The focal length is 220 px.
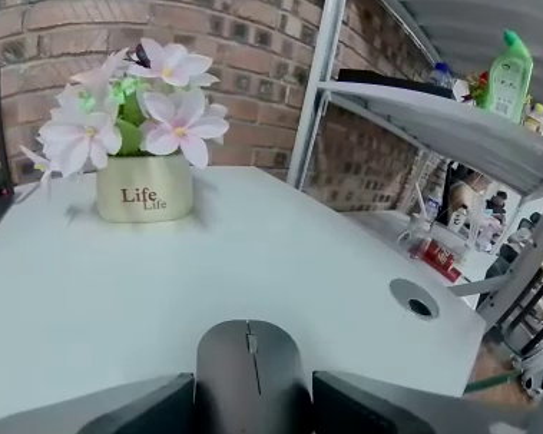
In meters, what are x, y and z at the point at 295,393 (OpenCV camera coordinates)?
(0.013, 0.079, 0.078)

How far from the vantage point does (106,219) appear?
8.88 inches

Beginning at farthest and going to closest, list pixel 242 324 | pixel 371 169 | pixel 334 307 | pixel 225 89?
1. pixel 371 169
2. pixel 225 89
3. pixel 334 307
4. pixel 242 324

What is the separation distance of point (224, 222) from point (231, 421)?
0.235m

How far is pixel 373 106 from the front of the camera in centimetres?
69.3

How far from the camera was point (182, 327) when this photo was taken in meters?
0.127

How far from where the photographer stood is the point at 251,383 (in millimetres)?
76

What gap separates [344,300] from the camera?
18.9 cm

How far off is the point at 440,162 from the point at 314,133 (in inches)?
56.84

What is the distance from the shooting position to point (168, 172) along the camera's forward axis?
23.6cm

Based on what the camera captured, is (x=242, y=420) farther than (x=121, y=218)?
No

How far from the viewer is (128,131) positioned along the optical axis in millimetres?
177

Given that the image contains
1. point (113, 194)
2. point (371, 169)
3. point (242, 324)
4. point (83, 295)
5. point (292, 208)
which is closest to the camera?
point (242, 324)

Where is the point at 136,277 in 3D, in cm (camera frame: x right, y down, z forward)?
(-11.5, 4.8, 15.9)

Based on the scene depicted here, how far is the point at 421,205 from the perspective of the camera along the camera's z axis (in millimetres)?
1155

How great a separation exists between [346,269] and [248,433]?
0.204 metres

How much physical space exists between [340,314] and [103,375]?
7.17 inches

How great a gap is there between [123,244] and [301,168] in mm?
553

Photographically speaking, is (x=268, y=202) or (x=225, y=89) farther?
(x=225, y=89)

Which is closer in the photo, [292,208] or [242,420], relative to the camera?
[242,420]

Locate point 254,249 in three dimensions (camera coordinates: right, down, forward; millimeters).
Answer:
(-19, 36, 234)

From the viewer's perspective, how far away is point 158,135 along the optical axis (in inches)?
6.23

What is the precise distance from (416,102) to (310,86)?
0.288 metres
